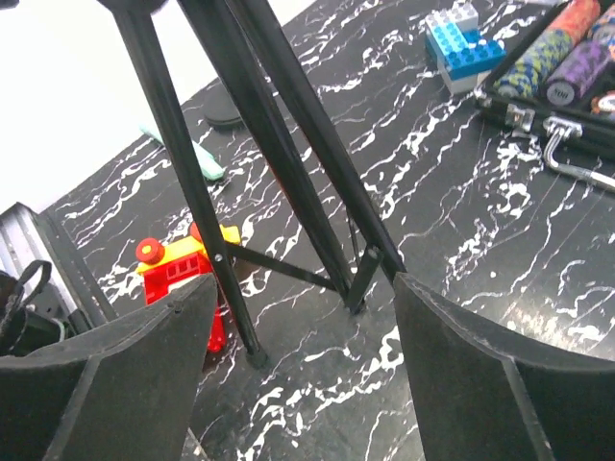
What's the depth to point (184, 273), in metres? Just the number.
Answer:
0.406
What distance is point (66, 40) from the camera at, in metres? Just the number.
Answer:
0.541
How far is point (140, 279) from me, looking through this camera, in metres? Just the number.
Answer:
0.452
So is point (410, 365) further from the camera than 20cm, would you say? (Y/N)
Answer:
N
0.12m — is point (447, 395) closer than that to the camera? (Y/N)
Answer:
Y
